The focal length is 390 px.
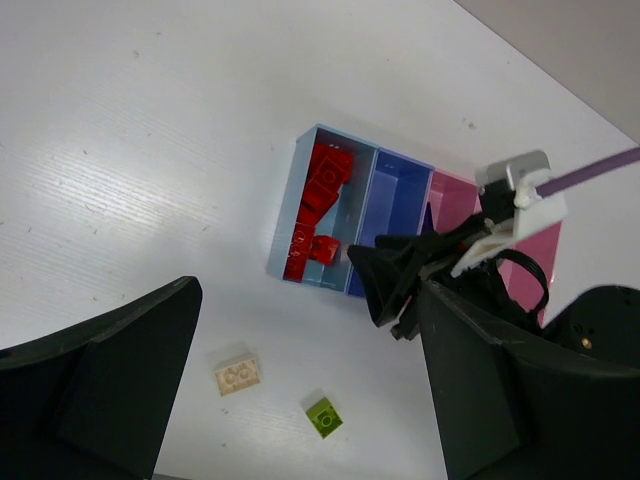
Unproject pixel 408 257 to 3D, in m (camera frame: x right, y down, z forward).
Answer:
(0.061, 0.010, 0.272)

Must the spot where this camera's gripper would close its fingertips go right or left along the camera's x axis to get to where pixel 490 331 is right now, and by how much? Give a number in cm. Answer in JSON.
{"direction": "right", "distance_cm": 4.6}

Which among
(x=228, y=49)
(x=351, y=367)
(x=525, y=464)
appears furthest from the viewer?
(x=351, y=367)

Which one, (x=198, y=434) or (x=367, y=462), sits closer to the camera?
(x=198, y=434)

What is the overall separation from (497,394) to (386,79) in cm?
49.8

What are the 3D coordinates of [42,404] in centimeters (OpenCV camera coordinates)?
(-4.8, 2.8, 6.7)

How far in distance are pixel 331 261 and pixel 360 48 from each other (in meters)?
0.274

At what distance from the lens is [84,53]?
39.2cm

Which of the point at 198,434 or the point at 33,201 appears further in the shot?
the point at 198,434

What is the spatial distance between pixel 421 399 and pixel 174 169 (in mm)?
441

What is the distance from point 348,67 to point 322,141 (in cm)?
12.2

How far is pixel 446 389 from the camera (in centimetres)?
11.2

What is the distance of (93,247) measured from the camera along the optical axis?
401 mm

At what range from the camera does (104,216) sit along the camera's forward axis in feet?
1.324

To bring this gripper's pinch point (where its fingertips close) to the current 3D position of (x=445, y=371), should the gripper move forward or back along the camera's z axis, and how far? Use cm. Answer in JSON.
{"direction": "back", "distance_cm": 3.6}

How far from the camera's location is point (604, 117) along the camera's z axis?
652 millimetres

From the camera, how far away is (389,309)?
11.85 inches

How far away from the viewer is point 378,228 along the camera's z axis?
511mm

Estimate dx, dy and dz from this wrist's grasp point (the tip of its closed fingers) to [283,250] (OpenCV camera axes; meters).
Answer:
(-0.032, -0.009, 0.265)

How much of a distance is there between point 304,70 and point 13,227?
352mm

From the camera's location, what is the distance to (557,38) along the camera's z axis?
0.534 m

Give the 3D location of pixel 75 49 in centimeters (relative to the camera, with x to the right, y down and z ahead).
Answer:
(-24.5, -19.5, 38.9)

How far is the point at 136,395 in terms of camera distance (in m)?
0.100

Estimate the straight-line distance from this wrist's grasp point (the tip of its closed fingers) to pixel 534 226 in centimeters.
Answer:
14.5

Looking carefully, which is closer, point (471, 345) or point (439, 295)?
point (471, 345)

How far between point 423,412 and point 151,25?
1.924 ft

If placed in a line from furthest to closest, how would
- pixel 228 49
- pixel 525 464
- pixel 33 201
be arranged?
pixel 228 49, pixel 33 201, pixel 525 464
